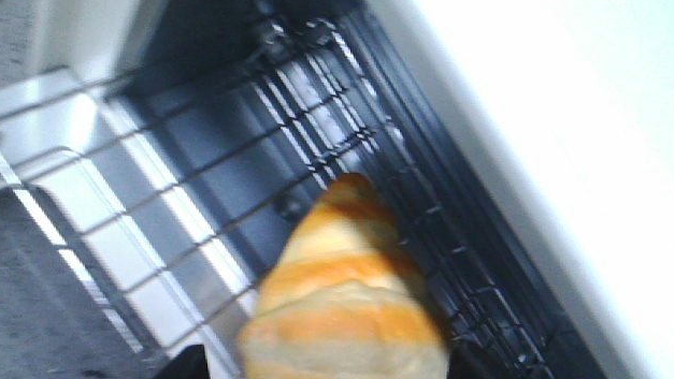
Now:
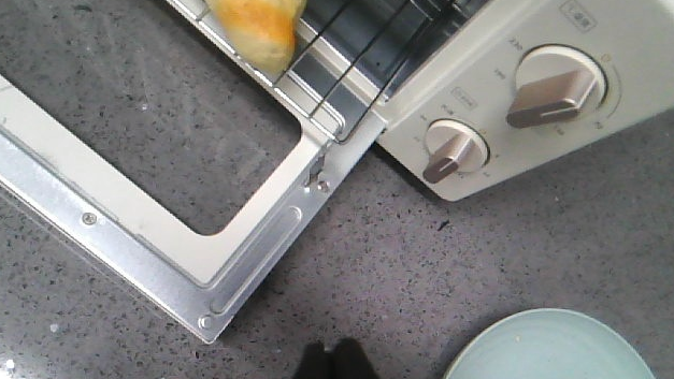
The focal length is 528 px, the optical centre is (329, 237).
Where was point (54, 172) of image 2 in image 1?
out of view
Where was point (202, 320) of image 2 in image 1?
out of view
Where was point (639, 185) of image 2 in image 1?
out of view
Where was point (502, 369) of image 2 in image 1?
out of view
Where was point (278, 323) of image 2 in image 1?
out of view
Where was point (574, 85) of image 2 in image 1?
out of view
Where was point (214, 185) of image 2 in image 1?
out of view
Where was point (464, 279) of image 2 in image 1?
out of view
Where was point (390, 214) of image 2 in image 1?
out of view
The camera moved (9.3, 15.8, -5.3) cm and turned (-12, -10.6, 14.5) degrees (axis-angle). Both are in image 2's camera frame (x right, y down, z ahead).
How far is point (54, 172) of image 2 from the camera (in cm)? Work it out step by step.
Match in image 1: out of view, so can't triangulate
Depth by eye ~ 26.0 cm
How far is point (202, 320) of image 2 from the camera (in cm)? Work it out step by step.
Match in image 1: out of view, so can't triangulate
Depth by eye ~ 26.9 cm
